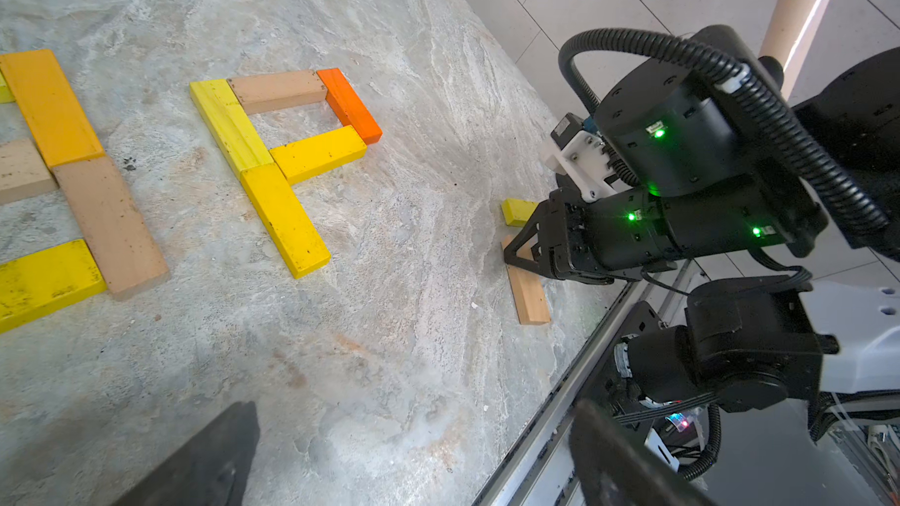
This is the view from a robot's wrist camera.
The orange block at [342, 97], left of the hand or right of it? left
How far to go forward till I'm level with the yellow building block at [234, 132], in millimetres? 212
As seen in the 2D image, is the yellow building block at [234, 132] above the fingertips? yes
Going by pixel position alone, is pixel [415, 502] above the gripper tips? no
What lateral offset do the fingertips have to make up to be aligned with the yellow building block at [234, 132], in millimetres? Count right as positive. -146
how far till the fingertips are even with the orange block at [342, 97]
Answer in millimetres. 303
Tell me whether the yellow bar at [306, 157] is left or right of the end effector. left
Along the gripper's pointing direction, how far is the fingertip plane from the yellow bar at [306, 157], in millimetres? 223
